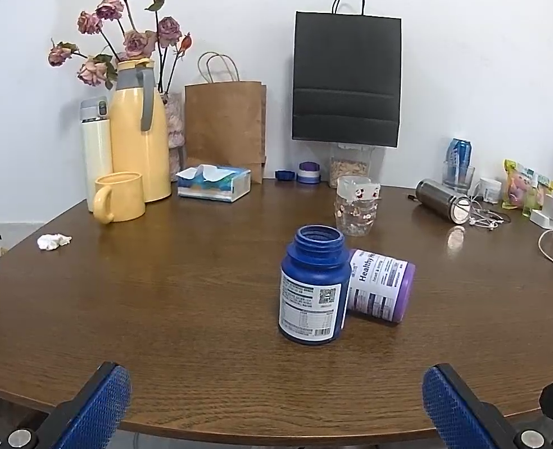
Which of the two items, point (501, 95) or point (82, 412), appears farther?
point (501, 95)

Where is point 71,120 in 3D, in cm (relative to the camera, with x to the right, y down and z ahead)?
(-63.2, -34.3, 90.9)

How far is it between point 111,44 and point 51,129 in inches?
13.34

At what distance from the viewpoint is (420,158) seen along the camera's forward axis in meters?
0.916

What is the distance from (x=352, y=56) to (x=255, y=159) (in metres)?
0.349

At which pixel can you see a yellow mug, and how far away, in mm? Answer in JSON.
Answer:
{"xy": [118, 195], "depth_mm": 572}

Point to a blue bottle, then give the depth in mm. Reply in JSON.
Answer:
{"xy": [313, 292], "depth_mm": 278}

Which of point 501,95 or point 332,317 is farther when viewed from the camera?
point 501,95

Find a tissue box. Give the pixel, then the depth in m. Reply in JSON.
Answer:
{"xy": [213, 182], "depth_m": 0.677}

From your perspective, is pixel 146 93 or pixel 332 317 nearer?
pixel 332 317

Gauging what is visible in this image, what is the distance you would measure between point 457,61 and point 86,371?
1060 millimetres

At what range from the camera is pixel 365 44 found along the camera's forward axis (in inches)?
27.74

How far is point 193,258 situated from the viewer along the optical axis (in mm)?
461

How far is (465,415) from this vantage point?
7.0 centimetres

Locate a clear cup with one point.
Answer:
(357, 205)

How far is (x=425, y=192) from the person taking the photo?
736 mm

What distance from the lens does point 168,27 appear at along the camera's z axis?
651 mm

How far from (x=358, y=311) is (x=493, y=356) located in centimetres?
15.1

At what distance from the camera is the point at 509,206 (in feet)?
2.786

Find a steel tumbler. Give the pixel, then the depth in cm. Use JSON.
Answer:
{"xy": [444, 200], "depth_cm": 66.9}

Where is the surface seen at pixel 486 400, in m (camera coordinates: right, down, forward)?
(0.180, 0.143, 0.225)

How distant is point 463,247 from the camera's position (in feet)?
1.779

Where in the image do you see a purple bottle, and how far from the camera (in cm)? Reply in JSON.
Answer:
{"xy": [380, 285], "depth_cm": 31.3}
